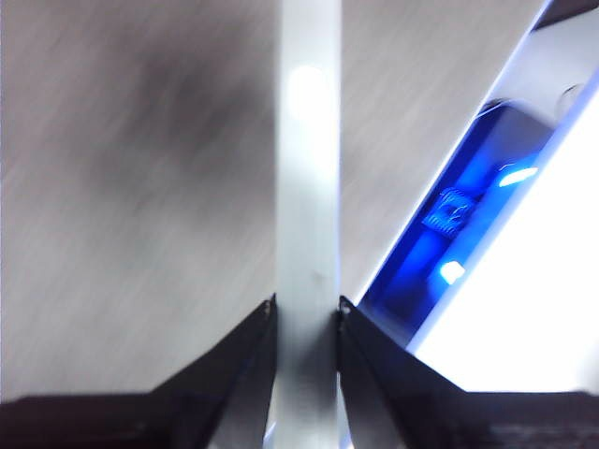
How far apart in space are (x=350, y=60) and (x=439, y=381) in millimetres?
226

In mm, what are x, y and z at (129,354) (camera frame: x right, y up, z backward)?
(-121, -88, -292)

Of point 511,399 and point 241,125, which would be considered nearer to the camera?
point 511,399

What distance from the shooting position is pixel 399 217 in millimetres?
270

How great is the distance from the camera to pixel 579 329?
26.6 centimetres

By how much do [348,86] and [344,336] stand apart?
0.20 m

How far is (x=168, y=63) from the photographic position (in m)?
0.27

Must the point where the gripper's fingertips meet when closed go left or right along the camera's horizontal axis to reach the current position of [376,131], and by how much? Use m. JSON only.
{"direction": "right", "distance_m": 0.043}

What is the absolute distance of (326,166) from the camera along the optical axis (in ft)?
0.38

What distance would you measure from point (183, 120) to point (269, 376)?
0.21 metres

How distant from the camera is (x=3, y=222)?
29.2 cm

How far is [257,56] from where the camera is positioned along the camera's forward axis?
0.27m

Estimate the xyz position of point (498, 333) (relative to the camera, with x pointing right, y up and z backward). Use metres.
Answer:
(0.121, -0.068, -0.269)

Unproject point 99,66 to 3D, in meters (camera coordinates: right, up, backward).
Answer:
(-0.134, 0.103, -0.278)

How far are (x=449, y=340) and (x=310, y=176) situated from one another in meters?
0.20

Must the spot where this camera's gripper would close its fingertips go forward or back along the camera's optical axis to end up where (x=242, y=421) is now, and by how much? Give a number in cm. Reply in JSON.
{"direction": "back", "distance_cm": 3.4}

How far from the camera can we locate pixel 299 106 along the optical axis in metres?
0.11

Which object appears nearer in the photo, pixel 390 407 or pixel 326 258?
pixel 390 407

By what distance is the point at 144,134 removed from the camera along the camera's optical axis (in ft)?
0.92

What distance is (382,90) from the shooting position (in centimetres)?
26.5

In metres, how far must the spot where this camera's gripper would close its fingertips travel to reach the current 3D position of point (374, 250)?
0.16

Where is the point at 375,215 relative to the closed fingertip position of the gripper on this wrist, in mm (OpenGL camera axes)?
(43, 36, -148)

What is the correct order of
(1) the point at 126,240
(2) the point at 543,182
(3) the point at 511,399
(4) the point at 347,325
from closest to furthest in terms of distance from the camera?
(3) the point at 511,399, (4) the point at 347,325, (2) the point at 543,182, (1) the point at 126,240

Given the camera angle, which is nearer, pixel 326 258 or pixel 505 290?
pixel 326 258

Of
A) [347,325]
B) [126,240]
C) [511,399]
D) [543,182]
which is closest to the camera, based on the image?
[511,399]

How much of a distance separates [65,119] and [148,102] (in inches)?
2.26

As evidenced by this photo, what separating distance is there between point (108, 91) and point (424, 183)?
21.3 centimetres
